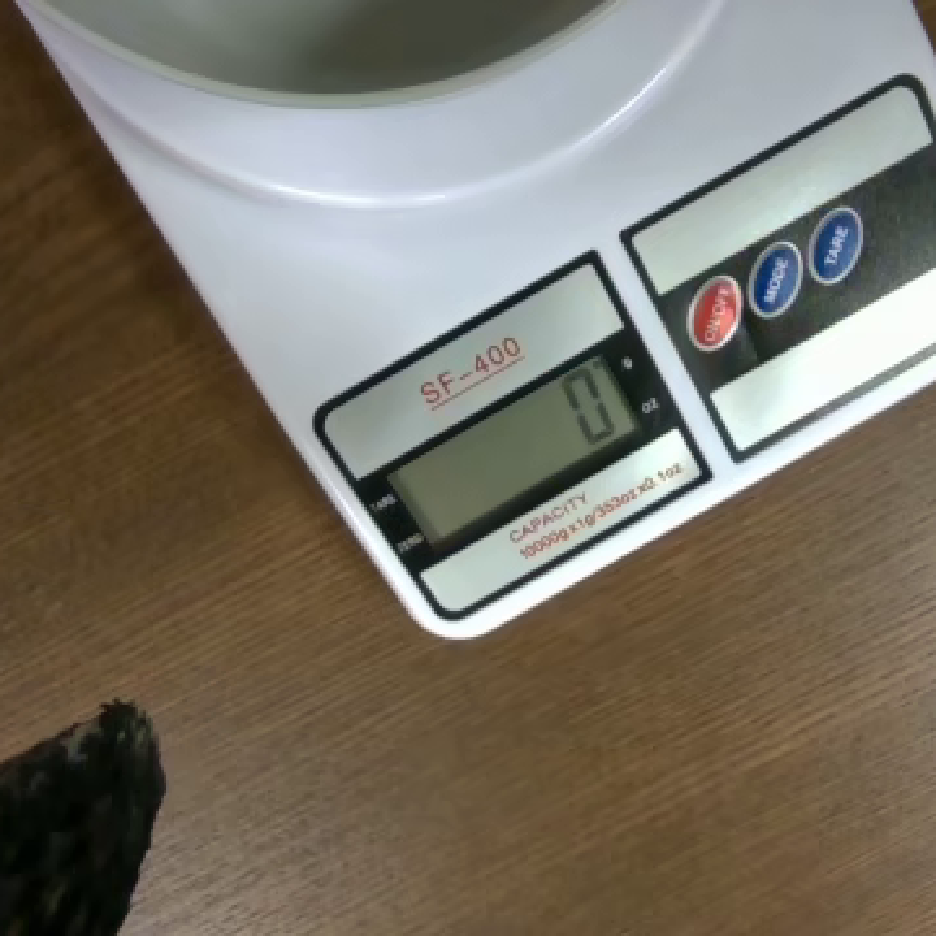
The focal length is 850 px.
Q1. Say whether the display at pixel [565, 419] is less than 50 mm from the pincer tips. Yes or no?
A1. No.

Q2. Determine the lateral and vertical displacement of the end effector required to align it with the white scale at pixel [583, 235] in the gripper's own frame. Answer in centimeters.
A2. Right by 0.3 cm, then up by 4.0 cm.

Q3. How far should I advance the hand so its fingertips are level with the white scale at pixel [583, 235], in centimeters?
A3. 10.3 cm.

